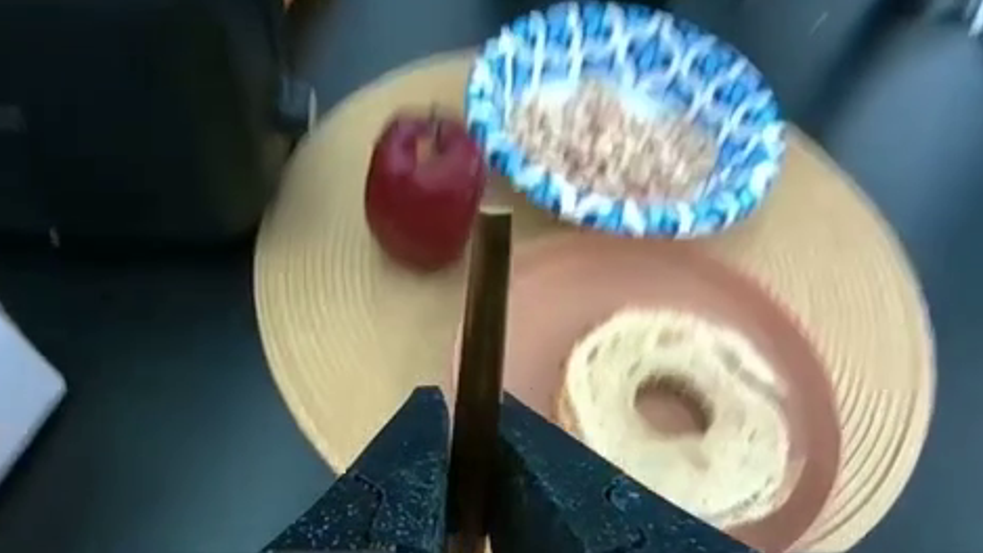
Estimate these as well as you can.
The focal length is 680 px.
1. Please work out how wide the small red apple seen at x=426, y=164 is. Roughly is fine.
approx. 5cm
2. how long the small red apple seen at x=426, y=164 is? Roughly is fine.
approx. 8cm
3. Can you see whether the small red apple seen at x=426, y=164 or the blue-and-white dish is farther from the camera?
the blue-and-white dish
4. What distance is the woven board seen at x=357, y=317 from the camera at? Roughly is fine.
approx. 36cm
